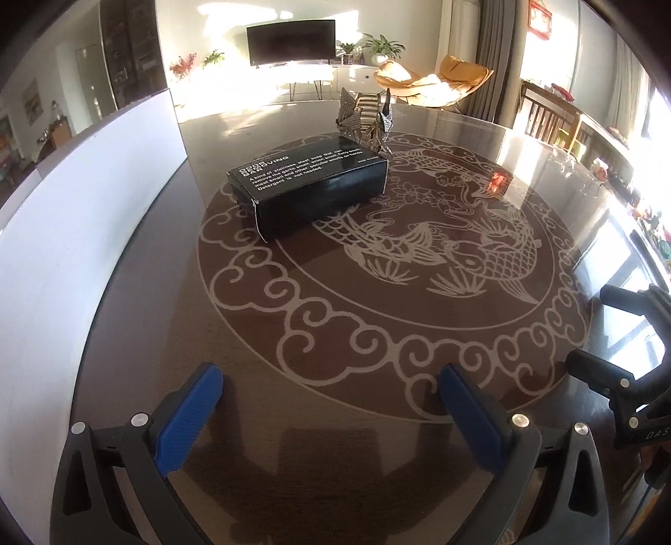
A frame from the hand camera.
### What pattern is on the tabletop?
It has a round design of fish and flowers with a border of swirling scrolls.

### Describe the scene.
A gripper with blue pads is held over a shiny brown tabletop with a black box and a metallic-looking object on it. Behind the table is a sunlit room with a television, potted plants and a tan lounge chair. A smooth white surface runs along the left side.

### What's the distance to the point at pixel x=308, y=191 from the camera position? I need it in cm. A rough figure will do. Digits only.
15

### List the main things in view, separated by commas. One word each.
table, box, gripper, television, chair, plants, curtains

